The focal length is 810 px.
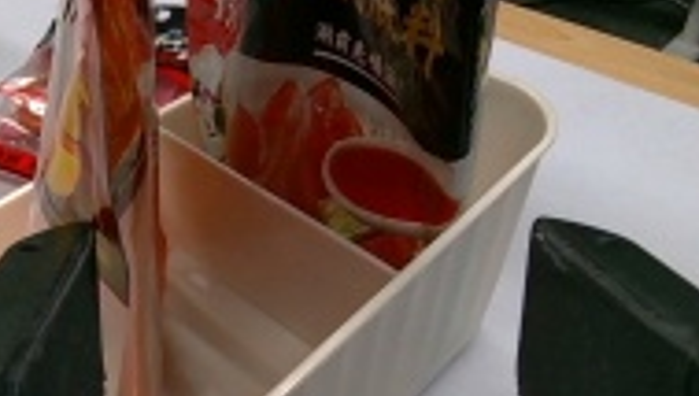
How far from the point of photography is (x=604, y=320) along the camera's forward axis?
85 mm

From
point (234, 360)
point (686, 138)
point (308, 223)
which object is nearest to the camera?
point (308, 223)

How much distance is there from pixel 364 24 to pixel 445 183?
4.9cm

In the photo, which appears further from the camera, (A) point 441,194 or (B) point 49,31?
(B) point 49,31

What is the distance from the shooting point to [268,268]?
0.275 metres

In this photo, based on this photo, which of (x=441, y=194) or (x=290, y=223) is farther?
(x=290, y=223)

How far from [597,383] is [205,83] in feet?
0.748

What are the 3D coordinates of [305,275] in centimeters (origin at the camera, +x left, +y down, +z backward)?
(1.5, 2.5, -26.2)

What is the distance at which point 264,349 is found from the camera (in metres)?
0.283

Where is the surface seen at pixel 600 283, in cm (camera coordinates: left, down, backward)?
(-2.5, 0.9, -8.6)

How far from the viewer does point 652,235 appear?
348 mm

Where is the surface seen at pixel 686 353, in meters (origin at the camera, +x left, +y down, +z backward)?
(-0.028, 0.013, -0.073)

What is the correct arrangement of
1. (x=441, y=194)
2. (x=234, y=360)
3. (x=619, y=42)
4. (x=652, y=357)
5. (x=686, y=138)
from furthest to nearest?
1. (x=619, y=42)
2. (x=686, y=138)
3. (x=234, y=360)
4. (x=441, y=194)
5. (x=652, y=357)

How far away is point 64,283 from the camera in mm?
80

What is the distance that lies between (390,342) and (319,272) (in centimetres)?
5.3

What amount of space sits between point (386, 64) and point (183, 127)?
0.117 m

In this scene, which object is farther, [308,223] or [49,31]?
[49,31]

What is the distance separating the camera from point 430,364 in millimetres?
257

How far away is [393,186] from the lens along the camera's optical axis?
8.98 inches

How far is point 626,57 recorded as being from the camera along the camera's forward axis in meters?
0.482

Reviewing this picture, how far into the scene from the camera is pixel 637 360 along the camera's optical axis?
0.080m

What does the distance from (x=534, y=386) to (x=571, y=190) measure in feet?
0.915

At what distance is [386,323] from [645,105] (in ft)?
0.888
